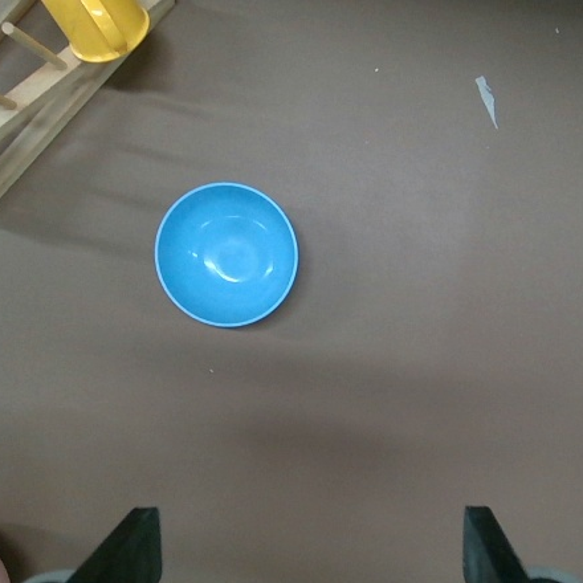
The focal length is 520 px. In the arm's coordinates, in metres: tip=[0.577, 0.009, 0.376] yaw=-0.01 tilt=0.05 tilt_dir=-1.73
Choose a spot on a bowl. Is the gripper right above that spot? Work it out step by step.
Bowl: at (225, 257)
Spot straight below the gripper: (339, 332)
Error right in the image: about -0.113 m
Error up in the image: about 0.080 m
Image right, in the arm's axes = (cos(yaw), sin(yaw)) = (cos(-0.01), sin(-0.01)) = (1.000, -0.010)
Image up, in the arm's axes = (-sin(yaw), cos(yaw)) = (0.010, 1.000)
Move = error right * image right + error up * image up = -0.113 * (1.000, -0.010) + 0.080 * (0.010, 1.000) = (-0.112, 0.081) m
Target = tip + move = (0.577, 0.009) + (-0.112, 0.081) = (0.465, 0.090) m
Length of the move = sqrt((-0.112)^2 + 0.081^2) = 0.138 m
Lined up (within 0.02 m)? 0.138 >= 0.02, so no
